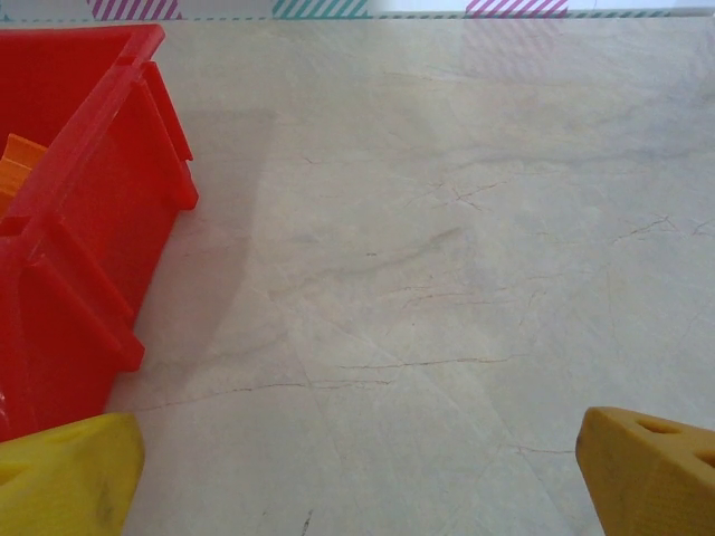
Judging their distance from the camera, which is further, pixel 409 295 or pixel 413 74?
pixel 413 74

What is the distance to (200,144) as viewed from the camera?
0.27m

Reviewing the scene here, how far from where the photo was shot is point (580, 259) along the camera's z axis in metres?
0.20

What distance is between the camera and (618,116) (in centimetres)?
27.0

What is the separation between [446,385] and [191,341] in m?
0.10

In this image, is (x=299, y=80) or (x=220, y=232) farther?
(x=299, y=80)

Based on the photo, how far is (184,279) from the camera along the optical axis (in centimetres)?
20.0

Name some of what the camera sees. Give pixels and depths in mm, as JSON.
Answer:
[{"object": "orange brick", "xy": [17, 161], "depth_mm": 182}]

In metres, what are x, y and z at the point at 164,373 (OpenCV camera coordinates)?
(-0.073, 0.041, 0.171)

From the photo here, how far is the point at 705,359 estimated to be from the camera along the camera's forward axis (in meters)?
0.17

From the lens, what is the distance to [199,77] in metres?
0.32

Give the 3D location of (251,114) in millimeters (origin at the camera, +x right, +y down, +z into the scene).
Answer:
(-65, -101, 285)

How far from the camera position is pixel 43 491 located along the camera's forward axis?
0.07 meters

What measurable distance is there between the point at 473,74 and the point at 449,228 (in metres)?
0.15

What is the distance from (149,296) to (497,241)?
0.16 meters

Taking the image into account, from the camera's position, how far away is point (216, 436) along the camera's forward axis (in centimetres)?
15.5

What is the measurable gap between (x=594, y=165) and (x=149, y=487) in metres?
0.26

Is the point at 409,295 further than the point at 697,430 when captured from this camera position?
Yes
